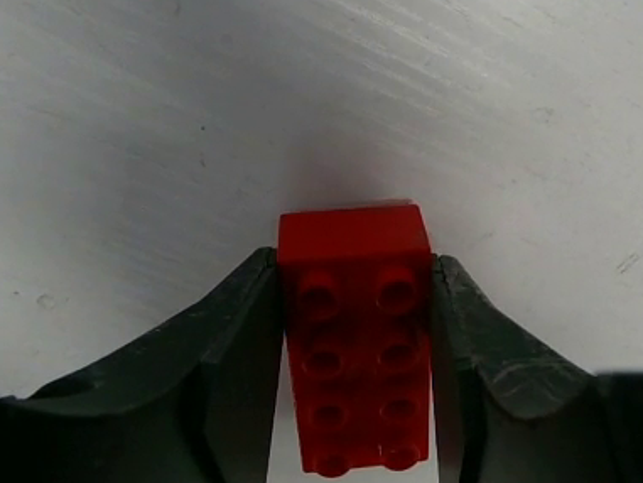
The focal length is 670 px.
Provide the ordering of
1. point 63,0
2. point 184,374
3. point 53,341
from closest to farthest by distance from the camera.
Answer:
point 184,374 → point 63,0 → point 53,341

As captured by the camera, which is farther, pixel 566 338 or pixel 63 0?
pixel 566 338

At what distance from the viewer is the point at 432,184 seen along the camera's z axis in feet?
0.492

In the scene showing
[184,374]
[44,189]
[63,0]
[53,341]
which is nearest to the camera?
[184,374]

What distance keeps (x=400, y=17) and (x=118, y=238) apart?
0.080 meters

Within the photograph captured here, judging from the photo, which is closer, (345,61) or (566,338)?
(345,61)

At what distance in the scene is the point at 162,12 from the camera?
0.422ft

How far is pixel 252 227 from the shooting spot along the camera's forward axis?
154mm

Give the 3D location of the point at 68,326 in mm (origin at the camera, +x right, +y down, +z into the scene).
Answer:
(-61, 20, 167)

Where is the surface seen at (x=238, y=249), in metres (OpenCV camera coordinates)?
(-0.019, 0.002, 0.157)

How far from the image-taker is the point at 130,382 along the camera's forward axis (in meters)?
0.080

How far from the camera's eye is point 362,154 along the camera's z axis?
0.146 m

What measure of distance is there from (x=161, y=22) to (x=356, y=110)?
0.141 feet

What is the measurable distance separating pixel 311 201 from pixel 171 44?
4.5 cm

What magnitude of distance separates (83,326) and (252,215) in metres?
0.051

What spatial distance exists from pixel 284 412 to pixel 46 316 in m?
0.065

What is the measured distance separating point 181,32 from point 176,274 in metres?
0.057

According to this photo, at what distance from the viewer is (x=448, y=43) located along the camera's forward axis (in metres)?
0.133

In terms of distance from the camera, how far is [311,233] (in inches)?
5.56

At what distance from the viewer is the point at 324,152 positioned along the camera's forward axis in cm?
14.5

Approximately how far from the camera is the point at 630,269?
16.4 centimetres

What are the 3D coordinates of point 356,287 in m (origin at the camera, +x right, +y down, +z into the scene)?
(0.007, 0.009, 0.136)
